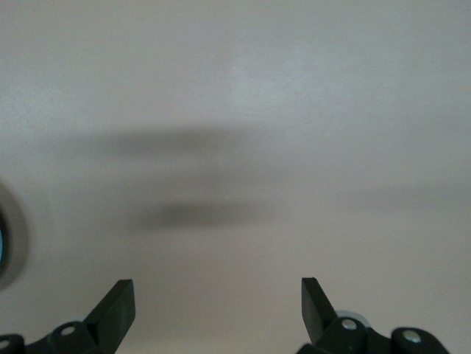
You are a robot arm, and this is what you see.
How far does the hand have to reach forward to get level with the blue plate at pixel 0,245, in cm?
Answer: 20.0
Is the blue plate at pixel 0,245 found on the right side of the jaws from the camera's view? (yes/no)
Answer: No
